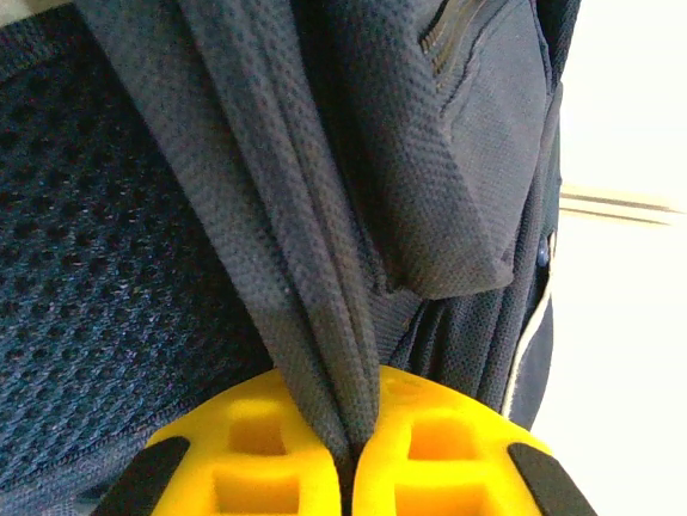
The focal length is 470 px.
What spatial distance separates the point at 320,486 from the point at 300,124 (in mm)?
43

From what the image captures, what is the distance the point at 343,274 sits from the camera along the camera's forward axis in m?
0.06

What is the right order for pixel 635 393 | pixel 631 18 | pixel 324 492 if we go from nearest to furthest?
pixel 324 492
pixel 631 18
pixel 635 393

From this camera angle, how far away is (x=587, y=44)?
450 millimetres

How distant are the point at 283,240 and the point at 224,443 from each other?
2.9 centimetres

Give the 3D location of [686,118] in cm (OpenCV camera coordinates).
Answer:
(35.5, -14.4, 47.5)

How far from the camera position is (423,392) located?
0.259 feet

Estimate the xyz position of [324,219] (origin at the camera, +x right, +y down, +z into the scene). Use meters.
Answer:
(-0.002, -0.005, 0.061)

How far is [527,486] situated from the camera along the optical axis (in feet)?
0.18

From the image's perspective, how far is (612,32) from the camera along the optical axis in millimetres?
426

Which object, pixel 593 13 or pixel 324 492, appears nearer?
pixel 324 492

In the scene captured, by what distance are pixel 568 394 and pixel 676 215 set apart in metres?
0.28

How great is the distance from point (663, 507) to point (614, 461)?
57mm

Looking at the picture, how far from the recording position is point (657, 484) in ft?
1.69

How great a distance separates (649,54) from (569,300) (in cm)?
32.7

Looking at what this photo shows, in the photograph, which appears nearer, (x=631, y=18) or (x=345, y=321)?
(x=345, y=321)

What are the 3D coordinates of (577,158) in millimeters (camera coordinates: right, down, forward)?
(310, -132, 612)

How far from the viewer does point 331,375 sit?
66 millimetres

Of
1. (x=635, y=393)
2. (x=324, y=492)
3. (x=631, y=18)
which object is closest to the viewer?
(x=324, y=492)

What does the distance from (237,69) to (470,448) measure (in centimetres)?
5.7

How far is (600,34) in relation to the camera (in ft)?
1.42

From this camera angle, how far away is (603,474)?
53.9 cm
